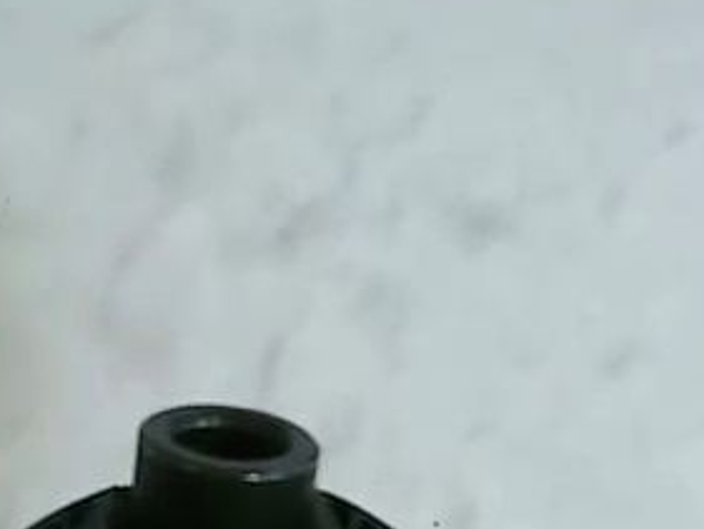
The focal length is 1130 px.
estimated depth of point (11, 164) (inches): 9.0
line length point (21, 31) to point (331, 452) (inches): 4.4
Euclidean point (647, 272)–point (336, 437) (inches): 3.6
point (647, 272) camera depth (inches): 10.7
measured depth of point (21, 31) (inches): 9.6
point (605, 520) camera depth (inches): 9.5
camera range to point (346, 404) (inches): 9.1
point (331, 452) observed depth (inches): 8.9
